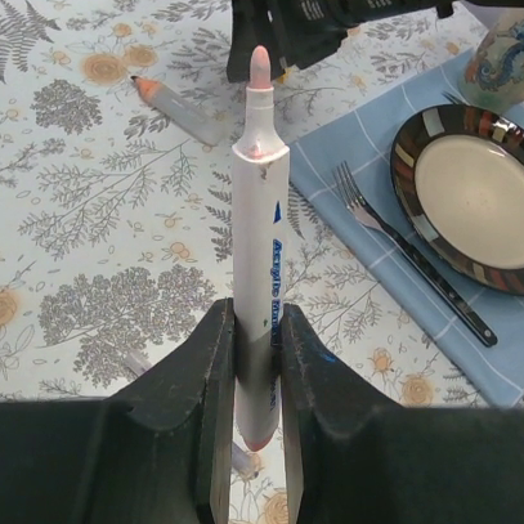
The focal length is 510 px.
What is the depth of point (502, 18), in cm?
53.3
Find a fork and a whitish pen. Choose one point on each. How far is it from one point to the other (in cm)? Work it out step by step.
Fork: at (352, 196), depth: about 48.2 cm
Whitish pen: at (260, 152), depth: about 10.1 cm
Gap in the image plane: about 9.2 cm
Depth gap = 48.2 - 10.1 = 38.1 cm
Straight-line distance = sqrt(gap in the image plane^2 + depth gap^2) = sqrt(9.2^2 + 38.1^2) = 39.2 cm
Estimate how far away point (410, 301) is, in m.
0.445
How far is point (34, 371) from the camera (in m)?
0.348
